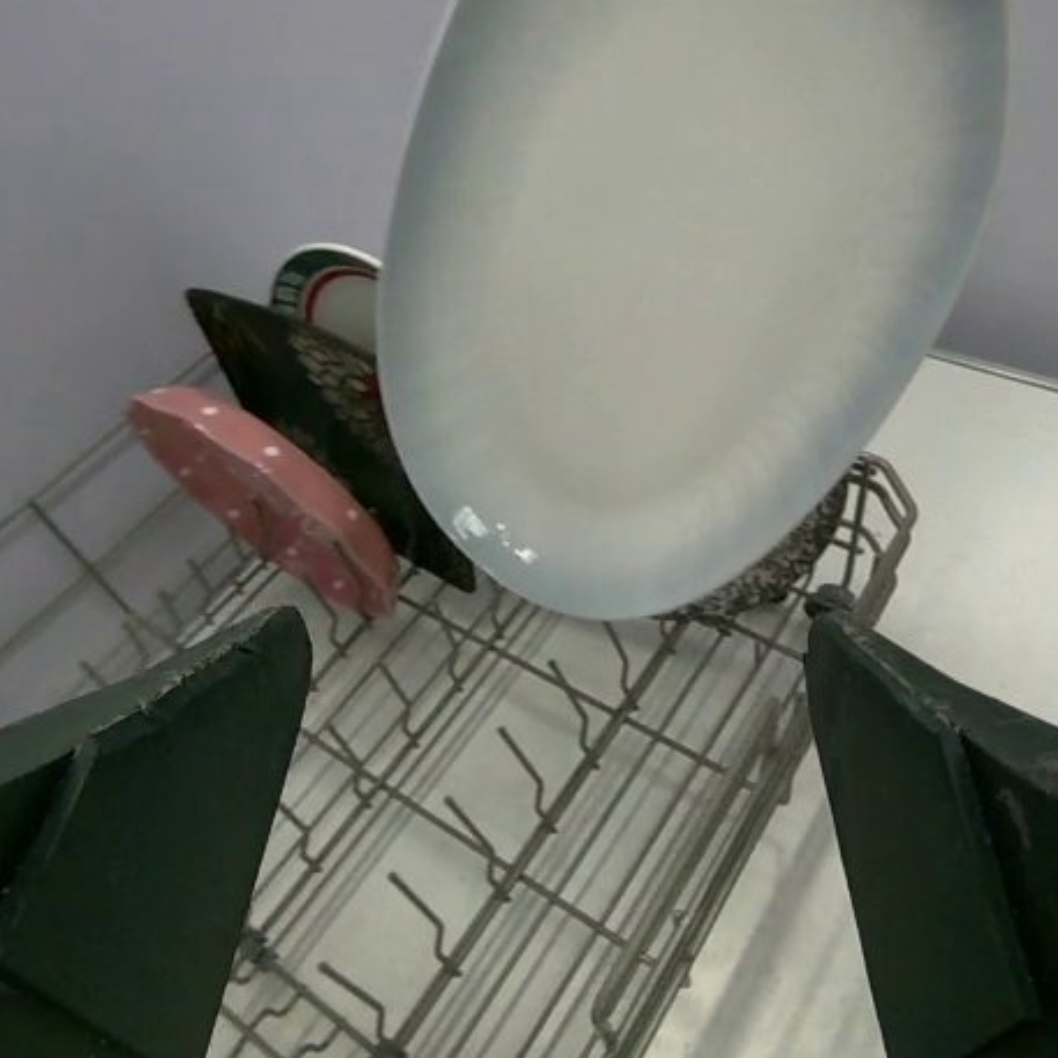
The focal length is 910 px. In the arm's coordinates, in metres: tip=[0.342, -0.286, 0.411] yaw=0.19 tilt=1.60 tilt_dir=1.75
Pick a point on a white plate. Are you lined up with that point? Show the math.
White plate: pixel (698, 186)
Where the gripper would land, going straight down: (657, 1006)
Gap right in the picture ≈ 0.038 m
Gap up in the picture ≈ 0.211 m
Picture right, in the arm's axes = (cos(yaw), sin(yaw)) = (cos(0.19), sin(0.19)) = (0.982, 0.189)
Picture up, in the arm's axes = (-sin(yaw), cos(yaw)) = (-0.189, 0.982)
Move = gap right × picture right + gap up × picture up = 0.038 × (0.982, 0.189) + 0.211 × (-0.189, 0.982) = (-0.003, 0.214) m
New position = tip + move = (0.342, -0.286) + (-0.003, 0.214) = (0.339, -0.072) m
Length of the move = √((-0.003)² + 0.214²) = 0.214 m
Lined up (within 0.02 m)? 0.214 ≥ 0.02, so no
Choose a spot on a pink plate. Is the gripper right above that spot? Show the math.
Pink plate: pixel (255, 473)
Where the gripper would land, going straight down: (657, 1006)
Gap right in the picture ≈ -0.192 m
Gap up in the picture ≈ 0.242 m
Picture right, in the arm's axes = (cos(yaw), sin(yaw)) = (cos(0.19), sin(0.19)) = (0.982, 0.189)
Picture up, in the arm's axes = (-sin(yaw), cos(yaw)) = (-0.189, 0.982)
Move = gap right × picture right + gap up × picture up = -0.192 × (0.982, 0.189) + 0.242 × (-0.189, 0.982) = (-0.234, 0.201) m
New position = tip + move = (0.342, -0.286) + (-0.234, 0.201) = (0.108, -0.085) m
Length of the move = √((-0.234)² + 0.201²) = 0.308 m
Lined up (within 0.02 m)? 0.308 ≥ 0.02, so no
